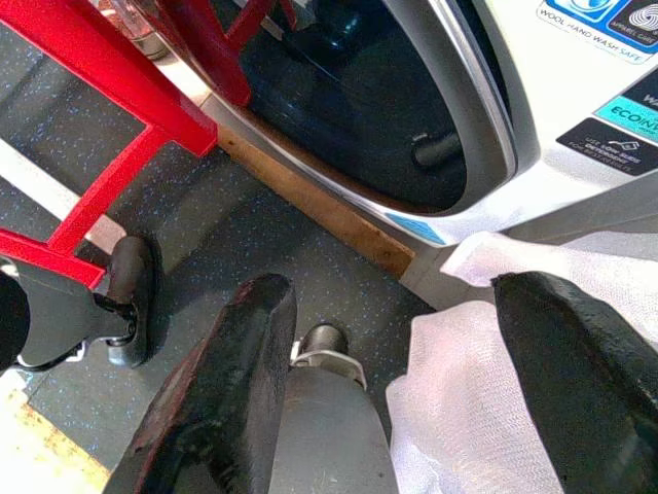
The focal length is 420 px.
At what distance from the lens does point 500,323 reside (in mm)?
105

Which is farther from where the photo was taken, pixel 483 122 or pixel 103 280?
pixel 103 280

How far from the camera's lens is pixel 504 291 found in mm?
98

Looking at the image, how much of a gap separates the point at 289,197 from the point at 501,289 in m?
0.612

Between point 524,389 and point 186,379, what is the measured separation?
71mm

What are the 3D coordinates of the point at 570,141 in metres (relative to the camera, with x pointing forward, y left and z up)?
(0.216, -0.125, 0.053)

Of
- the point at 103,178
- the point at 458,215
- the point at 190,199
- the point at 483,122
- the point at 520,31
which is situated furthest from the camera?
the point at 190,199

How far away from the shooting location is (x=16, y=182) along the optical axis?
64.0 centimetres

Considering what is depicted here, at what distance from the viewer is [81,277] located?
1.934 feet

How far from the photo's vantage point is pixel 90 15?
0.369 m

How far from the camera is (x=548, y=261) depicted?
19.3 cm

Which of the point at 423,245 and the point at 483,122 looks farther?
the point at 423,245

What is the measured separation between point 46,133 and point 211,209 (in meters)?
0.287

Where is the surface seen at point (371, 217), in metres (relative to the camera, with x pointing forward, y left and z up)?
(0.703, -0.068, 0.042)

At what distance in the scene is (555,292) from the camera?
8.0cm

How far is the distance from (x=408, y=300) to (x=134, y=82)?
0.462 m

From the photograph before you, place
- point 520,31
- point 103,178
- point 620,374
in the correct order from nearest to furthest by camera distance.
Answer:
point 620,374, point 520,31, point 103,178

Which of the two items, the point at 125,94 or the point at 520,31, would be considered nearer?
the point at 520,31

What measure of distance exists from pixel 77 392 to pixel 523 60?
2.401ft

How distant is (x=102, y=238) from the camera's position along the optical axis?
640mm

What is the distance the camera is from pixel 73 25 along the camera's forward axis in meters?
0.355

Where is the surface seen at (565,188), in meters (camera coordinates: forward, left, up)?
(0.263, -0.150, 0.034)

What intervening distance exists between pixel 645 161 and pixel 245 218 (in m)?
0.525
